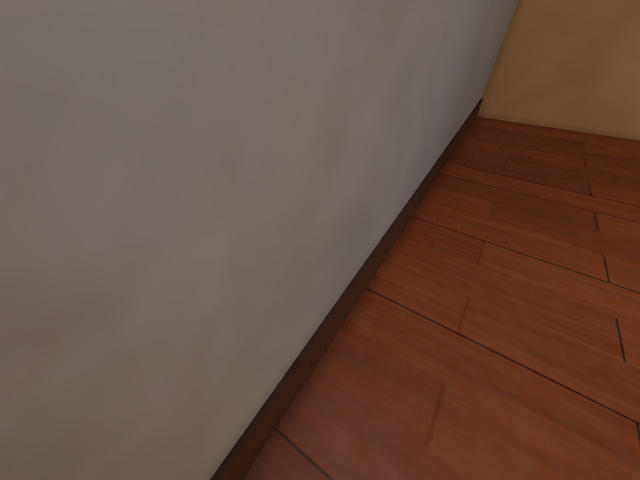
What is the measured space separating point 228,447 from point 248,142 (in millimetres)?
483

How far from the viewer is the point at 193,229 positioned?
0.20m

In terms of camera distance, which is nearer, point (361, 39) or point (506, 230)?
point (361, 39)

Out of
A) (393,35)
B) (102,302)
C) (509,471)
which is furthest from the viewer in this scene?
(509,471)

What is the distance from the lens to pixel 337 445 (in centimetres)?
52.8

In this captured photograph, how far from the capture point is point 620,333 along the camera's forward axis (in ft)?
2.26

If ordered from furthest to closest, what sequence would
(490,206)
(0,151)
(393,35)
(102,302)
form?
(490,206) → (393,35) → (102,302) → (0,151)

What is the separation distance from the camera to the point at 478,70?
122.8 cm

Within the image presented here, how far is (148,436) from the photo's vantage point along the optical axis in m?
0.24

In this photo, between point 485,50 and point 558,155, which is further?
point 558,155

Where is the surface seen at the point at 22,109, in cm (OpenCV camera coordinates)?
(-12.8, -5.6, 10.7)

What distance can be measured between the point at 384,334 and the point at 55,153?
729mm

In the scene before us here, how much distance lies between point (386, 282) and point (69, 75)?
824mm

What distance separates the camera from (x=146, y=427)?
0.24 meters

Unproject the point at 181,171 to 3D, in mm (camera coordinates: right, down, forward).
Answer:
(-98, -48, 174)

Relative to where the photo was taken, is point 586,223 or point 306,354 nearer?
point 306,354

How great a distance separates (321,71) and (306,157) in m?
0.09

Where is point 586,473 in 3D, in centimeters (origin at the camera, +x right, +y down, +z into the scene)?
(52.5, 46.0, 48.8)

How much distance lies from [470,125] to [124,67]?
7.379 ft

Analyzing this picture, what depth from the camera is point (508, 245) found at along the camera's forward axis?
94.5 centimetres

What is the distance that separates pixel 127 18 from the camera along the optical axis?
0.12m

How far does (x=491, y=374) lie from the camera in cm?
62.1

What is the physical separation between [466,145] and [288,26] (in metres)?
1.76
